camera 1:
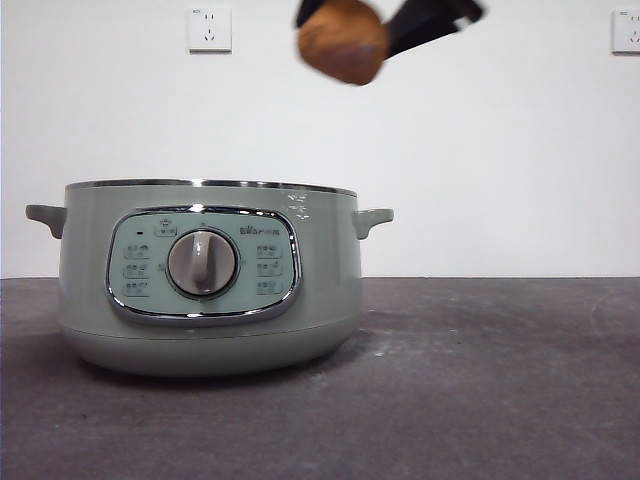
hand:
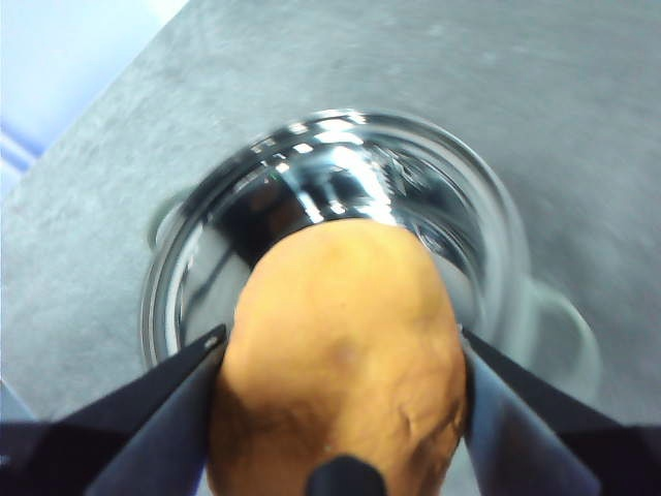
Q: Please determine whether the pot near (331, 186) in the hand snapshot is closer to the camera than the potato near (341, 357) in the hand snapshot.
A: Nope.
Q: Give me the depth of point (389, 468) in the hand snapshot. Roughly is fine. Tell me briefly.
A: I'd say 9 centimetres.
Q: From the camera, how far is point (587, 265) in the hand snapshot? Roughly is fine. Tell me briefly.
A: It's about 36 centimetres away.
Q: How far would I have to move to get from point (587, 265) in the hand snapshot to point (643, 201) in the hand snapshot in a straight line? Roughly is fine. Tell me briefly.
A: roughly 7 centimetres
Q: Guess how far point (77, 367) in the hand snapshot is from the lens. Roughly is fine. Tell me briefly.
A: Roughly 47 centimetres from the viewpoint.
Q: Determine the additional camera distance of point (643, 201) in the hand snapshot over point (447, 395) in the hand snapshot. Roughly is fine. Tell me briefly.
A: 27 centimetres behind.
